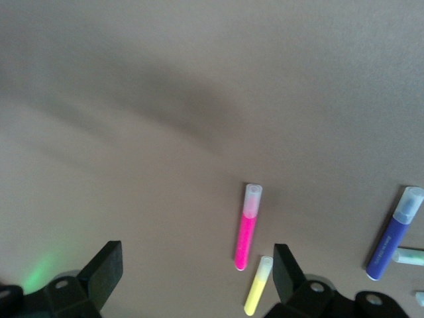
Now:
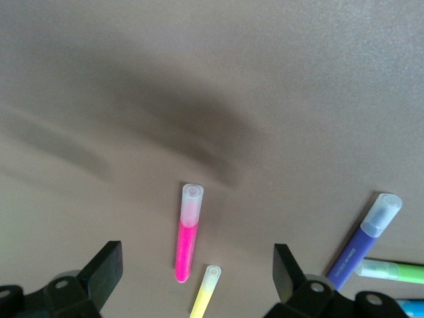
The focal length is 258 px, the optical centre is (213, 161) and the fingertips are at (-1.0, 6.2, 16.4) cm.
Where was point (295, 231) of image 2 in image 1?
[336, 222]
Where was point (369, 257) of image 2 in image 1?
[403, 246]
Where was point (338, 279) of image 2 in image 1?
[378, 266]
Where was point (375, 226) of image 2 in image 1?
[406, 214]
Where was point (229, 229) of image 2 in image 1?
[282, 220]
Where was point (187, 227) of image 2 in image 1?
[249, 218]
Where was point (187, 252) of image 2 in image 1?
[246, 240]
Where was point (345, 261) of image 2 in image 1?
[383, 248]
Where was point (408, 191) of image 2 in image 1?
out of view
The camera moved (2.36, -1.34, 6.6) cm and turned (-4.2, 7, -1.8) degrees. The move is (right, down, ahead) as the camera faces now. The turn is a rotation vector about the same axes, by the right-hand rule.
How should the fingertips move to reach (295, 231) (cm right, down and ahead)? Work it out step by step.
Match in image 1: (336, 222)
Lens distortion: small
Without the rotation = (336, 222) rotated by (4.2, -7, 1.8) degrees = (296, 203)
Parallax in y = 203 − 231 = -28 px
Pixels from centre = 203 − 161 = 42 px
Depth = (focal length × move down − pixels from centre × move ahead) / parallax = (258 × (-1.34) − 42 × 6.6) / (-28) = (-345.72 − 277.2) / (-28) = -622.92 / (-28) = 22.2 cm
Right of the camera = (x − centre x) × depth / focal length = (295 − 213) × 22.2 / 258 = 7.1 cm
Down from the camera = (y − centre y) × depth / focal length = (231 − 161) × 22.2 / 258 = 6.0 cm
From the fingertips = (right, down, depth) − fingertips = (7.1, 6.0, 22.2) − (-1.0, 6.2, 16.4) = (8.1, -0.2, 5.8) cm
If I closed now, would that point be between the fingertips? no
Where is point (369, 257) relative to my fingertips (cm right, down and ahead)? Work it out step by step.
Match in image 1: (403, 246)
Lens distortion: small
Without the rotation = (403, 246) rotated by (4.2, -7, 1.8) degrees = (353, 225)
Parallax in y = 225 − 257 = -32 px
Pixels from centre = 225 − 161 = 64 px
Depth = (focal length × move down − pixels from centre × move ahead) / parallax = (258 × (-1.34) − 64 × 6.6) / (-32) = (-345.72 − 422.4) / (-32) = -768.12 / (-32) = 24.0 cm
Right of the camera ≈ 14.7 cm
Down from the camera ≈ 9.0 cm
From the fingertips = (right, down, depth) − fingertips = (14.7, 9.0, 24.0) − (-1.0, 6.2, 16.4) = (15.7, 2.8, 7.6) cm
If I closed now, would that point be between the fingertips? no
